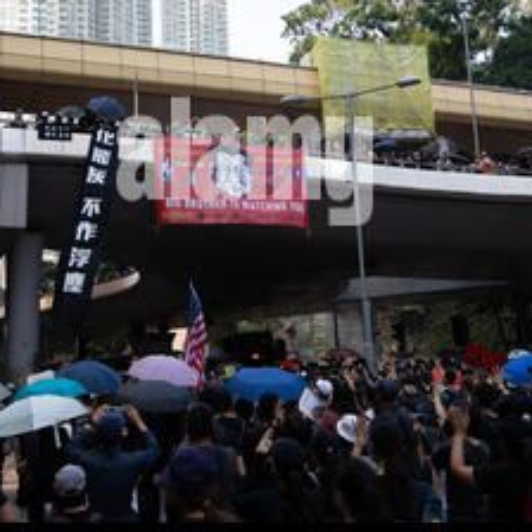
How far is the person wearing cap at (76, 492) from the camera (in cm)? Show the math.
Opposite edges: (73, 463), (73, 521)
Actual size ≈ 33.3 cm
Size in pixels = 521 − 463 = 58 px
Focal length ≈ 770 px
Distance from the camera = focal length × actual size ÷ size in pixels = 770 × 33.3 ÷ 58 = 442.1 cm
